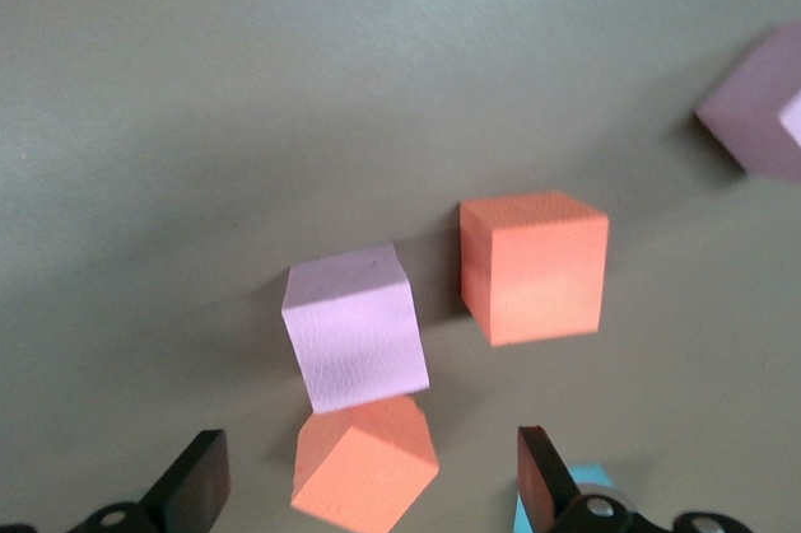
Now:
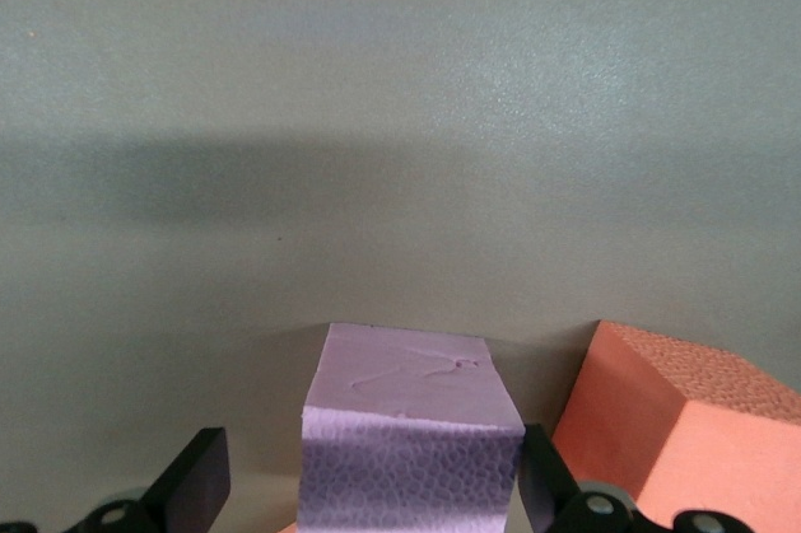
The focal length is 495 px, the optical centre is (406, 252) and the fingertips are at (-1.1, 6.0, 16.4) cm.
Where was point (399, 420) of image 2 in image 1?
[337, 300]
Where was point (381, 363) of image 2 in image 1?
[325, 276]
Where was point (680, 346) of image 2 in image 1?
[512, 199]
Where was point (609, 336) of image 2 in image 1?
[464, 210]
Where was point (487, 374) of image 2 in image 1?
[391, 262]
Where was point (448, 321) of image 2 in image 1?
[363, 238]
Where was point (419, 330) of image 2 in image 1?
[348, 251]
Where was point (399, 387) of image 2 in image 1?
[336, 284]
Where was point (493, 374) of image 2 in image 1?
[395, 260]
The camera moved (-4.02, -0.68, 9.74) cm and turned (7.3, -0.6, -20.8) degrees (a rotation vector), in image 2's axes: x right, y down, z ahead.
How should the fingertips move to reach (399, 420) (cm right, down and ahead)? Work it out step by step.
In image 1: (337, 300)
Lens distortion: small
With the camera's turn undone = (337, 300) rotated by (-7.3, 0.6, 20.8) degrees = (317, 336)
Disparity in y = 336 − 420 = -84 px
Pixels from centre = 336 − 252 = 84 px
Depth = (focal length × move down − pixels from centre × move ahead) ÷ disparity = (495 × (-0.68) − 84 × 9.74) ÷ (-84) = (-336.6 − 818.16) ÷ (-84) = -1154.76 ÷ (-84) = 13.7 cm
Right of the camera = (x − centre x) × depth ÷ focal length = (399 − 406) × 13.7 ÷ 495 = -0.2 cm
Down from the camera = (y − centre y) × depth ÷ focal length = (420 − 252) × 13.7 ÷ 495 = 4.6 cm
From the fingertips = (right, down, depth) − fingertips = (-0.2, 4.6, 13.7) − (-1.1, 6.0, 16.4) = (0.9, -1.4, -2.7) cm
Between the fingers? maybe
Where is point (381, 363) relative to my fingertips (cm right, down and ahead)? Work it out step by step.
In image 1: (325, 276)
Lens distortion: small
With the camera's turn undone = (325, 276) rotated by (-7.3, 0.6, 20.8) degrees = (315, 309)
Disparity in x = 315 − 381 = -66 px
Pixels from centre = 315 − 406 = -91 px
Depth = (focal length × move right − pixels from centre × move ahead) ÷ disparity = (495 × (-4.02) − (-91) × 9.74) ÷ (-66) = (-1989.9 − (-886.34)) ÷ (-66) = -1103.56 ÷ (-66) = 16.7 cm
Right of the camera = (x − centre x) × depth ÷ focal length = (381 − 406) × 16.7 ÷ 495 = -0.8 cm
Down from the camera = (y − centre y) × depth ÷ focal length = (363 − 252) × 16.7 ÷ 495 = 3.7 cm
From the fingertips = (right, down, depth) − fingertips = (-0.8, 3.7, 16.7) − (-1.1, 6.0, 16.4) = (0.3, -2.3, 0.3) cm
Between the fingers? no
